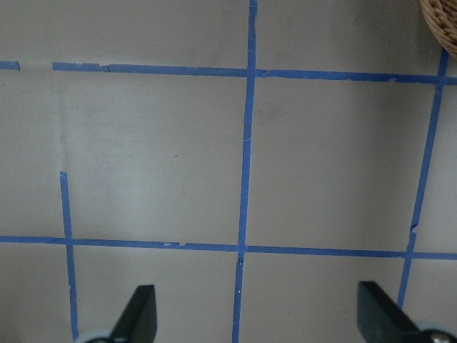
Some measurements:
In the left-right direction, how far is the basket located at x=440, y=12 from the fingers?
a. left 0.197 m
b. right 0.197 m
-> b. right 0.197 m
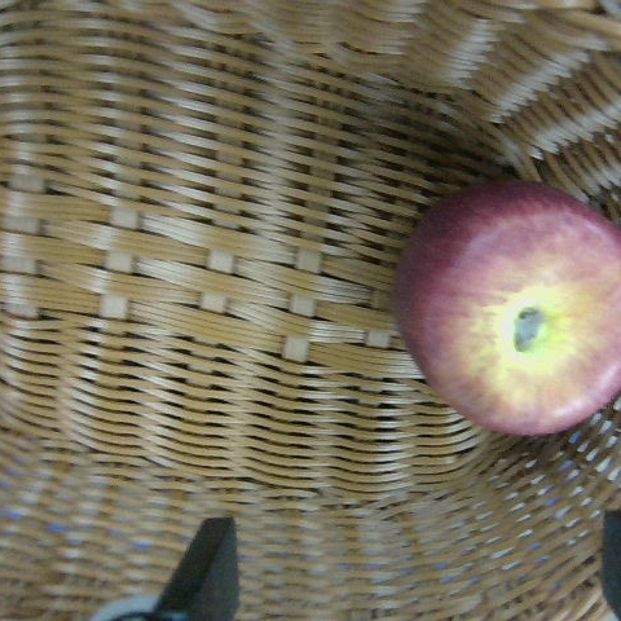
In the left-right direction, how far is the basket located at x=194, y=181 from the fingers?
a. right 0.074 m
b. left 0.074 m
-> b. left 0.074 m
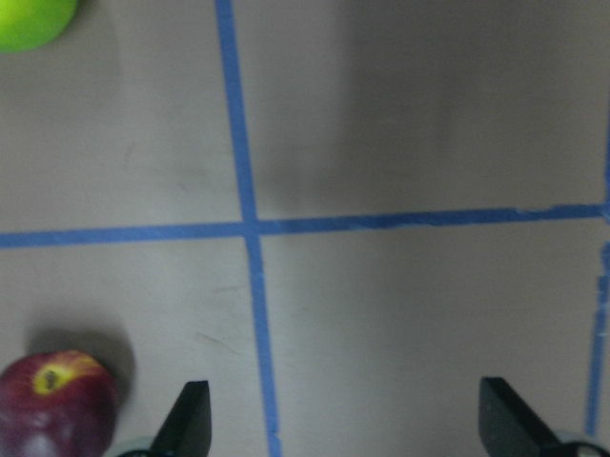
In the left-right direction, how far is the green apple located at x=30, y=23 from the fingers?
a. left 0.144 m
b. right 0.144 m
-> a. left 0.144 m
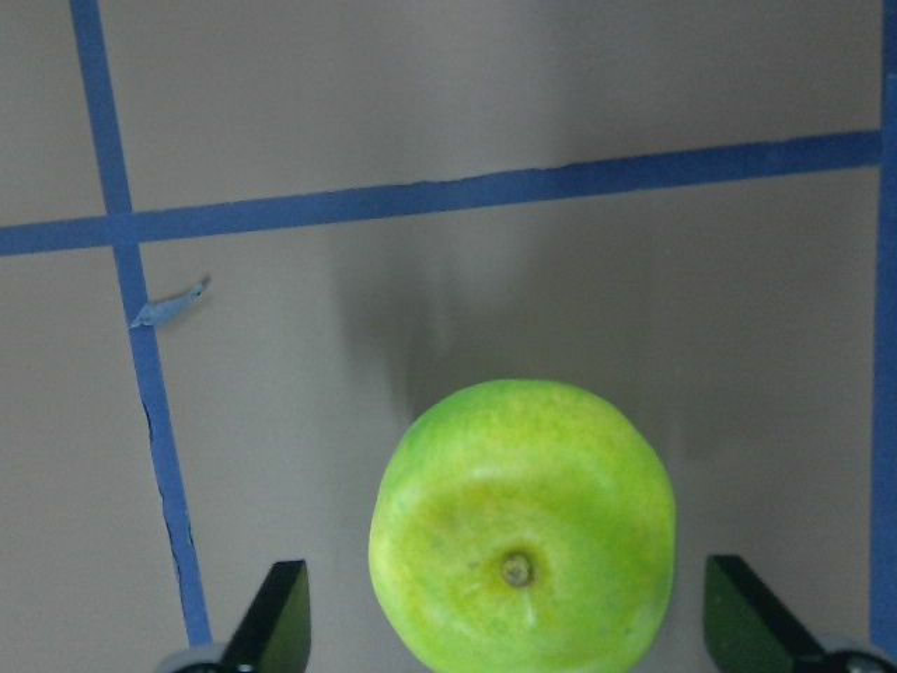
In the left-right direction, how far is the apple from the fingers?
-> Right 0.004 m
